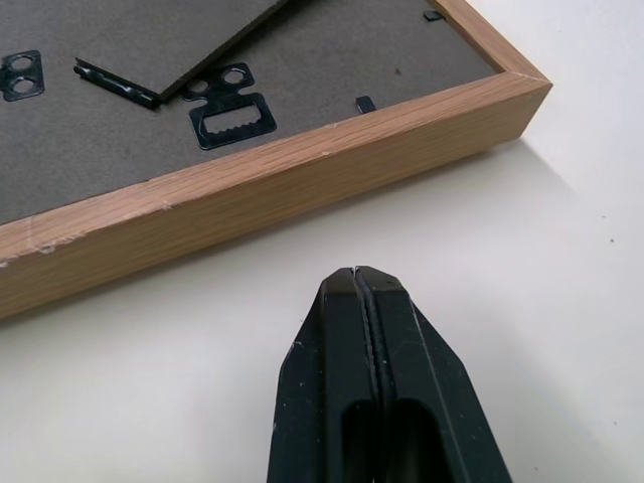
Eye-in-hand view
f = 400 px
Hey, which is nearer the camera, the point at (235, 197) or the point at (477, 204)?
=> point at (235, 197)
Hey, which is nearer the camera, the point at (126, 420) or the point at (497, 261)?
=> point at (126, 420)
Let me know the depth of the point at (523, 87). Measure in m.
=> 0.111
Find the distance between the point at (99, 150) and the camera. Measure in m.
=> 0.104
Find the distance between the point at (589, 233) and the camera. Measure in m.
=> 0.119
